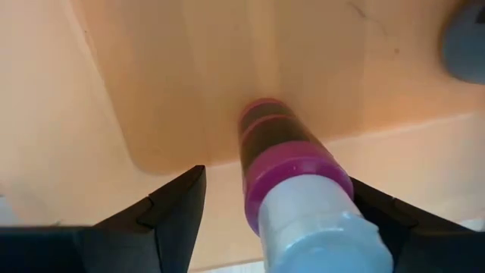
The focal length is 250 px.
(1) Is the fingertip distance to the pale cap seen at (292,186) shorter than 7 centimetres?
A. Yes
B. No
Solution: A
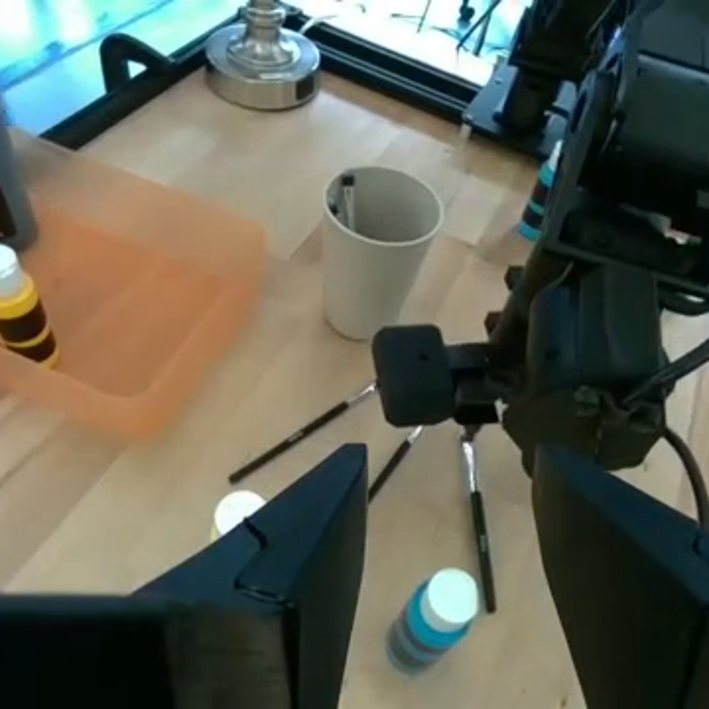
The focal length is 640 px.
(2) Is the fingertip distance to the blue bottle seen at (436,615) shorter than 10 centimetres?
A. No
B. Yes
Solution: A
